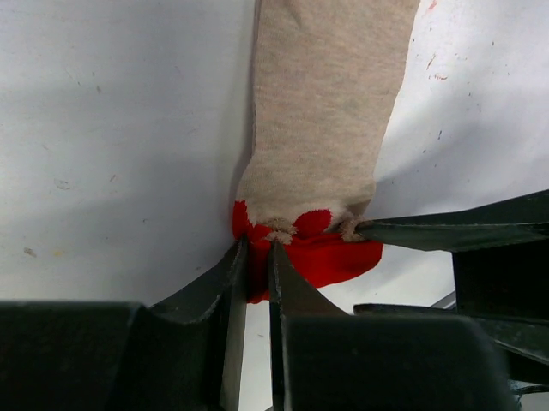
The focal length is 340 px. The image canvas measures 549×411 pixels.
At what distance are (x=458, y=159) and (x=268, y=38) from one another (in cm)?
18.5

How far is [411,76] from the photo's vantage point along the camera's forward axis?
17.5 cm

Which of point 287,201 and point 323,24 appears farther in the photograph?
point 287,201

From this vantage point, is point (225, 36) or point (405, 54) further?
point (405, 54)

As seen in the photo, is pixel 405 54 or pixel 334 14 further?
pixel 405 54

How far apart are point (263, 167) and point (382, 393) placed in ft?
0.382

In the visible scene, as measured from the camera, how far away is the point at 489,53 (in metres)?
0.208

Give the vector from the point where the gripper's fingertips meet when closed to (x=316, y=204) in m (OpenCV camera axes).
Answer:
(0.027, -0.019, 0.014)

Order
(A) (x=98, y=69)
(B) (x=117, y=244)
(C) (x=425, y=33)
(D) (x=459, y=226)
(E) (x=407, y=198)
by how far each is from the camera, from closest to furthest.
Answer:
(A) (x=98, y=69) < (B) (x=117, y=244) < (D) (x=459, y=226) < (C) (x=425, y=33) < (E) (x=407, y=198)

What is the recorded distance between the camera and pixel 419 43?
0.168m

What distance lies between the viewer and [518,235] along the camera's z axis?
5.50 inches

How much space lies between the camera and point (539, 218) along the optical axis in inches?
5.30

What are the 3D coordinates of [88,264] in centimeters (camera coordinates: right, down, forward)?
(-6.5, 2.0, 11.8)

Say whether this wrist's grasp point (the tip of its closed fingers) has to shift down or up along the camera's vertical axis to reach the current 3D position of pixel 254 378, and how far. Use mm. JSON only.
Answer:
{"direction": "down", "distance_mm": 88}

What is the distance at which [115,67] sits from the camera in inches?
3.85

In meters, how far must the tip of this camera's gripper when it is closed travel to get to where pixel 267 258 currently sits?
0.006

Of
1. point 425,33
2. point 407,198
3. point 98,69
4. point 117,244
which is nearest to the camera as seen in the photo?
point 98,69

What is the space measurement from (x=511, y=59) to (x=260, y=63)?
204mm

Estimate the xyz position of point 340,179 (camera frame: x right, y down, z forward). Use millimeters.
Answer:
(33, -14, 165)

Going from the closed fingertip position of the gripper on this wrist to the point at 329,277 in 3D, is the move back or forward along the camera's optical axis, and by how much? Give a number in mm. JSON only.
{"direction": "forward", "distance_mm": 24}

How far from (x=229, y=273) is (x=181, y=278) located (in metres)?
0.050

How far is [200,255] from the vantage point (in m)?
0.144

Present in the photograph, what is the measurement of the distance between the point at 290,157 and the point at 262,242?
39 millimetres

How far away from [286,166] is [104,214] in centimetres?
7.3

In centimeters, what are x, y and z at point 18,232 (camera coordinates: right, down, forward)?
(-7.8, 0.8, 10.1)

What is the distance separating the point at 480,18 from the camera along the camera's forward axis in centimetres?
18.9

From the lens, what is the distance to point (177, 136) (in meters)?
0.117
